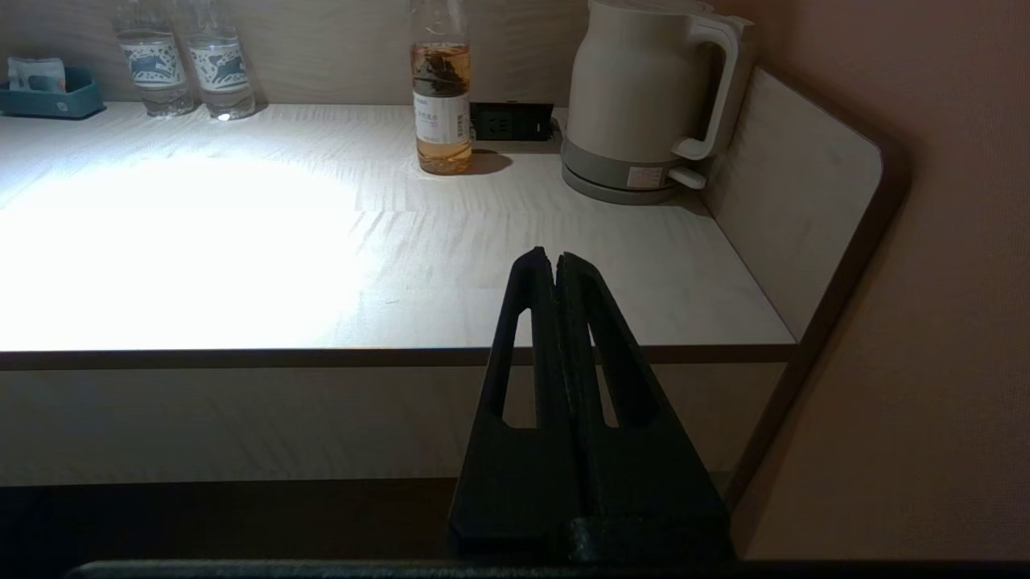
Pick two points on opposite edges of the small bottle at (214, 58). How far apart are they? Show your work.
True size ~ 6.2 cm
Edges: (193, 64), (241, 51)
Size in the image = sqrt((241 - 193)**2 + (64 - 51)**2) = 50 px
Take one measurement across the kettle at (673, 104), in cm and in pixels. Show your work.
True size ~ 16.7 cm
Edges: (571, 86), (735, 116)
Size in the image = sqrt((735 - 571)**2 + (116 - 86)**2) = 167 px
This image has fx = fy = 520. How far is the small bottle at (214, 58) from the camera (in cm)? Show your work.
Depth = focal length * true size / size in the image = 520 * 6.2 / 50 = 64.5 cm
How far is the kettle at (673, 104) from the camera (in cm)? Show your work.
Depth = focal length * true size / size in the image = 520 * 16.7 / 167 = 52.0 cm
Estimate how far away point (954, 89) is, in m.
0.290
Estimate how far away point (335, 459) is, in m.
0.451
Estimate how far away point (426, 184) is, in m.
0.579
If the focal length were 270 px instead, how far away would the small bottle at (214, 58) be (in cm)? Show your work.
Depth = focal length * true size / size in the image = 270 * 6.2 / 50 = 33.5 cm
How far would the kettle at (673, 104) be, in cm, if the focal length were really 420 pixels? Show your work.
Depth = focal length * true size / size in the image = 420 * 16.7 / 167 = 42.0 cm
